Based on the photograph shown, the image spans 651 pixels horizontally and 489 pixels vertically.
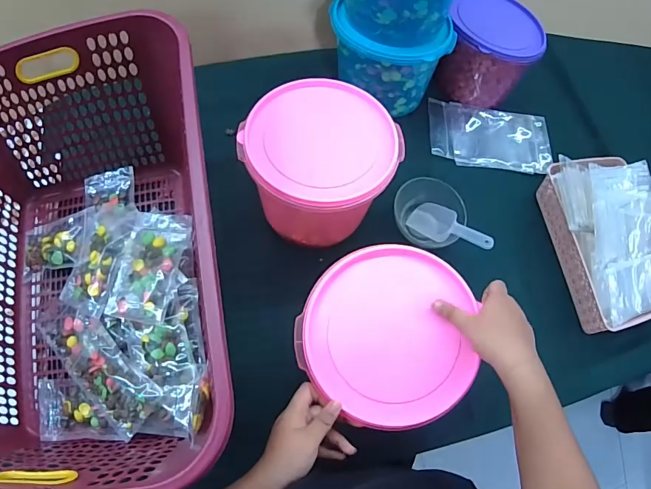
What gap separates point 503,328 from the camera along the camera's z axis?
17.52 inches

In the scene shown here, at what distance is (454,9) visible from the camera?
761 mm

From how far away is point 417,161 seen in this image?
32.49 inches

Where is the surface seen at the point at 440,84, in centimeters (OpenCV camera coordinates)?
(23.5, -32.1, 85.2)

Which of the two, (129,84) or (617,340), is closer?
(129,84)

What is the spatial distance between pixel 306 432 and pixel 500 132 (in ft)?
2.320

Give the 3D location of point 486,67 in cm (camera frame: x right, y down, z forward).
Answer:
(31.1, -33.6, 78.1)

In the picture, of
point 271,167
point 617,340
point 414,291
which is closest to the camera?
point 414,291

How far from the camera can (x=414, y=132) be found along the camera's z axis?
2.797 feet

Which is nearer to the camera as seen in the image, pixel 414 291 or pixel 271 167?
pixel 414 291

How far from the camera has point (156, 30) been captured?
1.703 feet

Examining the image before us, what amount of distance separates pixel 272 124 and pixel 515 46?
495mm

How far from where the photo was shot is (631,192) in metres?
0.714

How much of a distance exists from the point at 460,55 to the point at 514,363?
598mm

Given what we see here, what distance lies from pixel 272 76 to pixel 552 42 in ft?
2.381

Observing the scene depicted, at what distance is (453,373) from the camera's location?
487mm

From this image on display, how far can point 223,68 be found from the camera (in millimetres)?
786

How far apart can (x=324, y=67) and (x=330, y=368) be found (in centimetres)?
67.6

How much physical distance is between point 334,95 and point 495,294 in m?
0.346

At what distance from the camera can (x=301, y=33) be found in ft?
2.720

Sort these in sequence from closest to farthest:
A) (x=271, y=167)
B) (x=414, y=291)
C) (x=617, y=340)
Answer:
(x=414, y=291) → (x=271, y=167) → (x=617, y=340)

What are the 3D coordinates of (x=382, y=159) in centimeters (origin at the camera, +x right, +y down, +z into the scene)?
(7.7, -11.4, 60.1)
